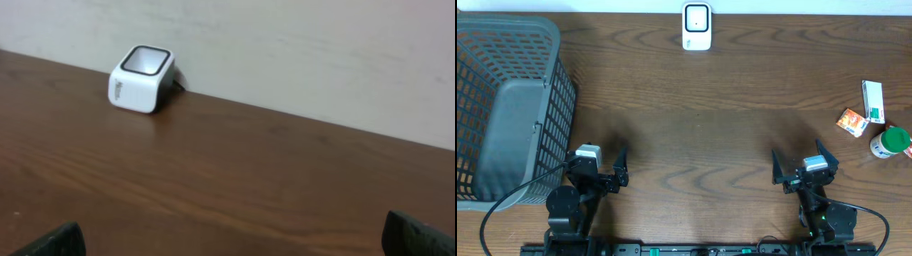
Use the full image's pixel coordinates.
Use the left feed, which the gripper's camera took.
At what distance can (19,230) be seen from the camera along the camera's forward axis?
27.5 cm

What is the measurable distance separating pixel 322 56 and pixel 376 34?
9.3 centimetres

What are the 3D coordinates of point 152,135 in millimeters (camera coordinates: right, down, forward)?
(-116, 12, 452)

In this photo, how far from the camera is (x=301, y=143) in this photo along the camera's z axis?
499mm

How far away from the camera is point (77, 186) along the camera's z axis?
0.34m

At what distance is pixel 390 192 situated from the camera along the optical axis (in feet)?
1.37

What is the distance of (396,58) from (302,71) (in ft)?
0.53

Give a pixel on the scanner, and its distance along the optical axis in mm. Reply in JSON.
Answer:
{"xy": [142, 79], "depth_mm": 484}

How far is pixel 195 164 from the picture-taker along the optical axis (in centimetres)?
40.4

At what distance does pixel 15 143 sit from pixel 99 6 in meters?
0.34

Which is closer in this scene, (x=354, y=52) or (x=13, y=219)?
(x=13, y=219)

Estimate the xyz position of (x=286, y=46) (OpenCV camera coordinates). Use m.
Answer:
(0.109, -0.150, 0.547)

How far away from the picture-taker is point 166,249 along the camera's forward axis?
28.1cm

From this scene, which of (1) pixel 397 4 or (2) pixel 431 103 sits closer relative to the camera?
(1) pixel 397 4

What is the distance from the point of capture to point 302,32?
1.737ft

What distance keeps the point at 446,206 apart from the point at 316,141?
0.675 ft

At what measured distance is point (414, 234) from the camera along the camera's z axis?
7.7 centimetres
